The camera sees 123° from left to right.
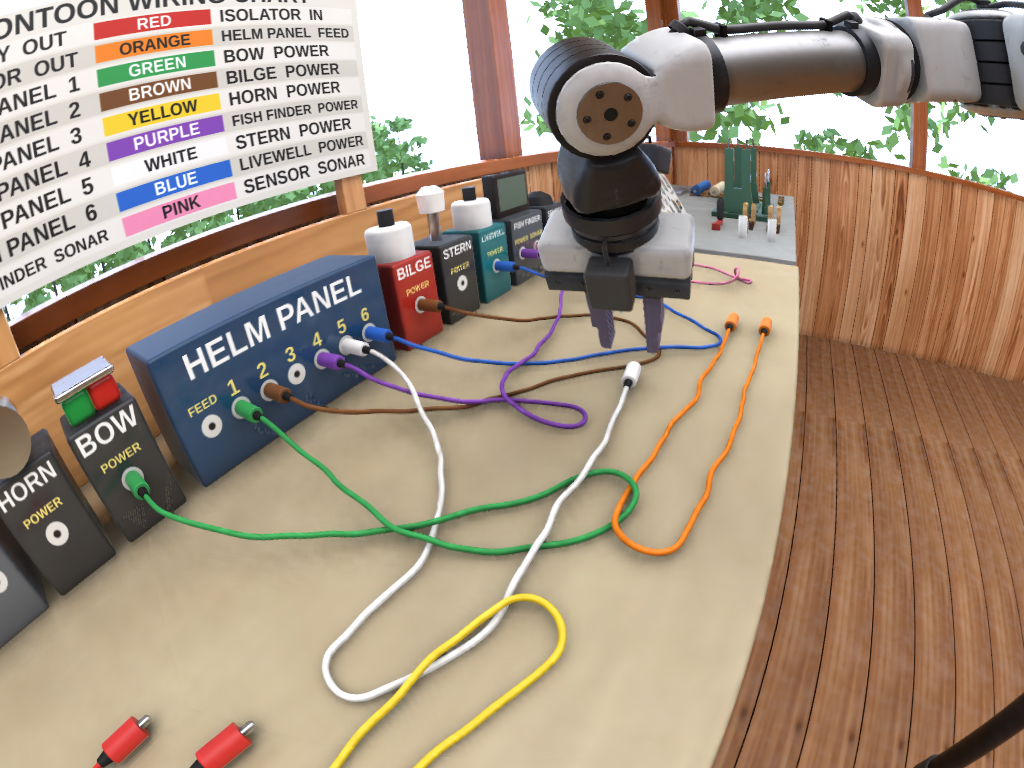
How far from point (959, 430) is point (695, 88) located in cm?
226.7

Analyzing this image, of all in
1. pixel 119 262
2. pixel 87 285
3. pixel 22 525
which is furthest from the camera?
pixel 119 262

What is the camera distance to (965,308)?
172.9 cm

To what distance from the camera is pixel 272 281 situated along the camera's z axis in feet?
1.503

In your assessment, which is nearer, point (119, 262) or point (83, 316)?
point (83, 316)

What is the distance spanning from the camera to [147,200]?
1.265ft

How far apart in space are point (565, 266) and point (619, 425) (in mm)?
143

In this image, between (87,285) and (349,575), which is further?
(87,285)

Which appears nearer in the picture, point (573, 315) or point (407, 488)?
point (407, 488)

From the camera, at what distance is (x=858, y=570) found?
3.441ft

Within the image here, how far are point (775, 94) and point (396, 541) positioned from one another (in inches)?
15.19

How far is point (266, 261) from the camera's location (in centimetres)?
54.5

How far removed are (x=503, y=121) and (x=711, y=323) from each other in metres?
0.756

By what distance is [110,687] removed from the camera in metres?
0.184

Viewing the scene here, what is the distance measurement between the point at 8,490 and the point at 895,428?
2.396 metres

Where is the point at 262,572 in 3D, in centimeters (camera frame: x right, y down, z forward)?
(-17.2, 13.0, 28.1)

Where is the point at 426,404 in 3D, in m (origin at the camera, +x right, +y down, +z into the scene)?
(-0.083, 0.020, 0.460)

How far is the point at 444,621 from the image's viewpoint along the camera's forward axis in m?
0.246

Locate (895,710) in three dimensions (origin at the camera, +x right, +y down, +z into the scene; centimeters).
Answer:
(89.4, 76.1, 66.8)

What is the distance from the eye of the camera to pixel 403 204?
729mm

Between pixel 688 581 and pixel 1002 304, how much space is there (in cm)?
291.2

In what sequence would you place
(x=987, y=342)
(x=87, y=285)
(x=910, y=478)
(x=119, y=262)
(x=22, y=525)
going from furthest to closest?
(x=119, y=262), (x=987, y=342), (x=910, y=478), (x=87, y=285), (x=22, y=525)

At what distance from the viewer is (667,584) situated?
252 mm
